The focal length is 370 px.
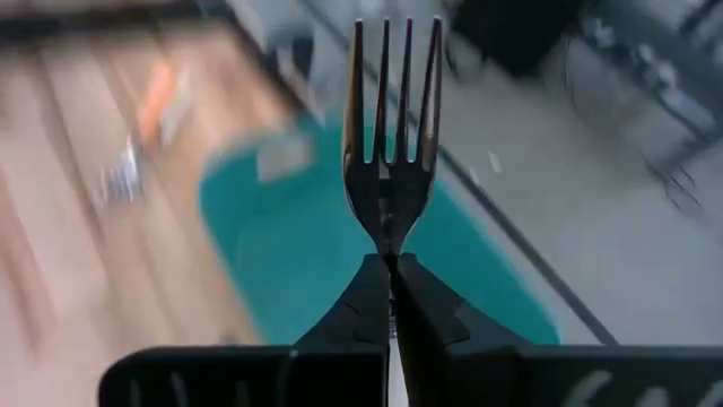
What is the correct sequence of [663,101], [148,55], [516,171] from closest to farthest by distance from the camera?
1. [148,55]
2. [516,171]
3. [663,101]

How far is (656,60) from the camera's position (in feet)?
6.385

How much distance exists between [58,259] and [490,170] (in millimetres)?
1742

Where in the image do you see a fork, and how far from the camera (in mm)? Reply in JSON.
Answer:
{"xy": [389, 195], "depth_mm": 101}

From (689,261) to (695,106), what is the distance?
896 mm

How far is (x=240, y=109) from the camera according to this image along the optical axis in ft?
1.514

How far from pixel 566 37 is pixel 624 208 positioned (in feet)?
3.310

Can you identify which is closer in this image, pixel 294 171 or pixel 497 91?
pixel 294 171

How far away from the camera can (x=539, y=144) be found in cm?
200.7

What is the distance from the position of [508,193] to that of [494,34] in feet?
3.357

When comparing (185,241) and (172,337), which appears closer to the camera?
(172,337)

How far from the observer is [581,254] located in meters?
1.657

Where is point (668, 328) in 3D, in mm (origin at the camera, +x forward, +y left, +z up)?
(1567, -1329, -527)

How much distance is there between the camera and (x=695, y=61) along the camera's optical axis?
1833 mm

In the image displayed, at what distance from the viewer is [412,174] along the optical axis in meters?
0.099

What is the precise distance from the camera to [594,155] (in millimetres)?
2091

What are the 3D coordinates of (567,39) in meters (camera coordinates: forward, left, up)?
(2.131, -1.217, 0.976)

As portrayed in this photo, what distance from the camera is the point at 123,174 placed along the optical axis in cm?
37.4
